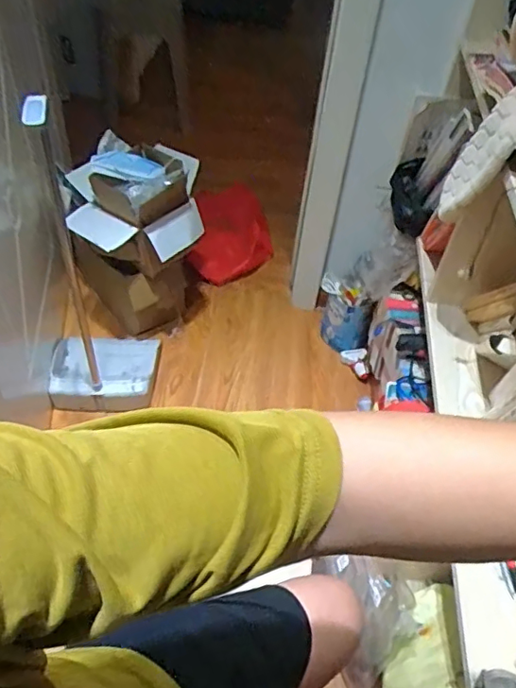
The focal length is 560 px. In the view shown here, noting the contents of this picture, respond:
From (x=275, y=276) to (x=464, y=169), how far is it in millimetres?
914

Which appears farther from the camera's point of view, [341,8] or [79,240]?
[79,240]

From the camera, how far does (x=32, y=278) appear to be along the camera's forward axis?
1.415 metres

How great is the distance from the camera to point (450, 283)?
41.04 inches

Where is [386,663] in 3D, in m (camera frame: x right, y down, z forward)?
(0.221, 0.551, 0.957)

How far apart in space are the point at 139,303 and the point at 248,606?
102.7cm

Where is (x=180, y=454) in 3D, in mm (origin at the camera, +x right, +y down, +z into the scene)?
(-35, 49, 248)

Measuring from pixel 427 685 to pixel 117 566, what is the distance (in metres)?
0.807

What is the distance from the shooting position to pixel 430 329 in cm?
107.8

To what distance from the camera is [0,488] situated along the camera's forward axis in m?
0.193

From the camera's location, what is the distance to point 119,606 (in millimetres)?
218

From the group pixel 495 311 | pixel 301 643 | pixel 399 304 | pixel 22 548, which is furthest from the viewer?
pixel 399 304

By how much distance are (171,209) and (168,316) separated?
0.352 metres

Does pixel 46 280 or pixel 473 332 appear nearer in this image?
pixel 473 332

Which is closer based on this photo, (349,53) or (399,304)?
(349,53)

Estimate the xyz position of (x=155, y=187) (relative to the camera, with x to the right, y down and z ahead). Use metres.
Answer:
(-0.238, -0.363, 1.286)

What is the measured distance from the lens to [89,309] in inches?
61.22

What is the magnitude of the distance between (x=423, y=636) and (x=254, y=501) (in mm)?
878

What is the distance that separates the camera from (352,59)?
44.23 inches

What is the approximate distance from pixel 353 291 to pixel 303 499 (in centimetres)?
124.4

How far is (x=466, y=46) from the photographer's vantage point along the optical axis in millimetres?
1079

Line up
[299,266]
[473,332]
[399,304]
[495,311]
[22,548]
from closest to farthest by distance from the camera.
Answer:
[22,548], [495,311], [473,332], [399,304], [299,266]

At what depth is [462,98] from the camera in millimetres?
1181
